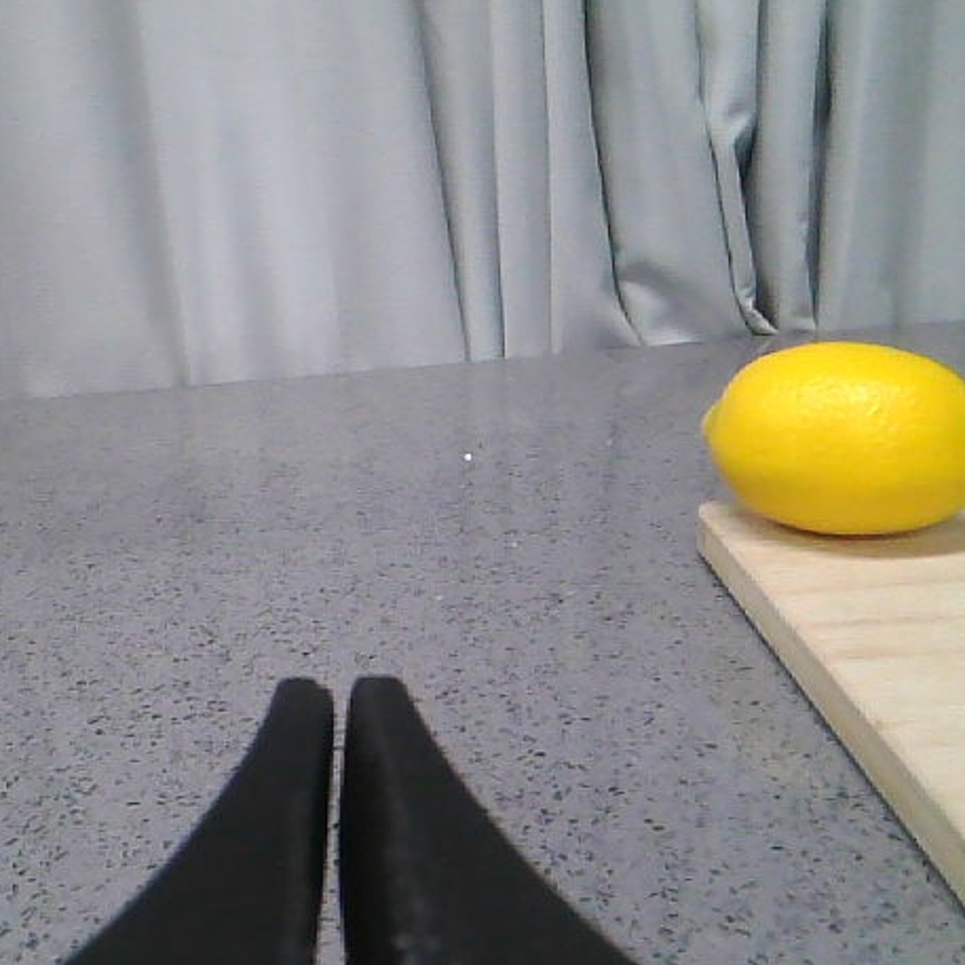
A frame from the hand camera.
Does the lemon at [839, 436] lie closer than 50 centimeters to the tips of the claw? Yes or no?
yes
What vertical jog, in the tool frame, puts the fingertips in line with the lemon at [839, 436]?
down by 3.7 centimeters
